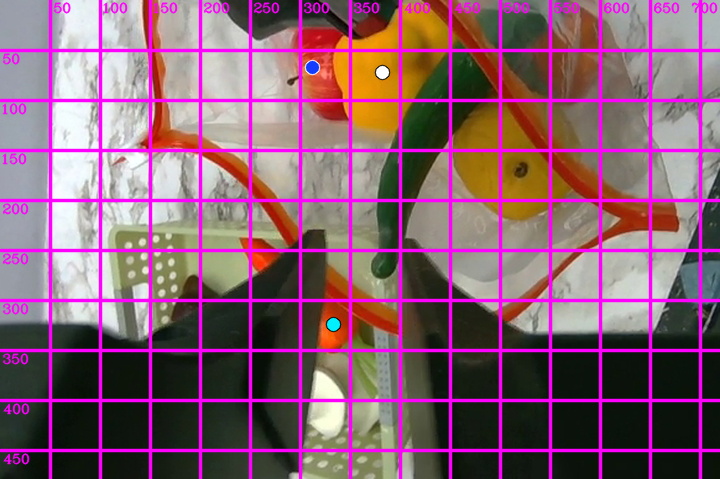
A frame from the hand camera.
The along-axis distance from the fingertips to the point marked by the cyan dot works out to 10 cm.
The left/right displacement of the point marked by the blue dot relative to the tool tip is 4 cm left.
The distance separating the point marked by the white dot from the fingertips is 13 cm.
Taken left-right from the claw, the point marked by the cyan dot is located 3 cm left.
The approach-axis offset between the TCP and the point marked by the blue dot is 18 cm.
